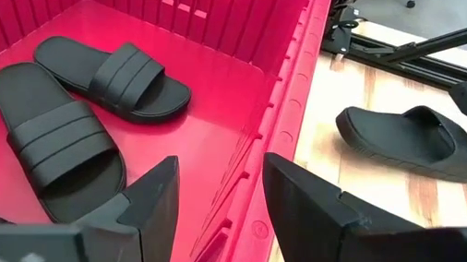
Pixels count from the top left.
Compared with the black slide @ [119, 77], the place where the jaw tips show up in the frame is lower.
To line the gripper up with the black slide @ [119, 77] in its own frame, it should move 11.4 centimetres left and 3.2 centimetres down.
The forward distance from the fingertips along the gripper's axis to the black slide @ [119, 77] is 29.5 centimetres.
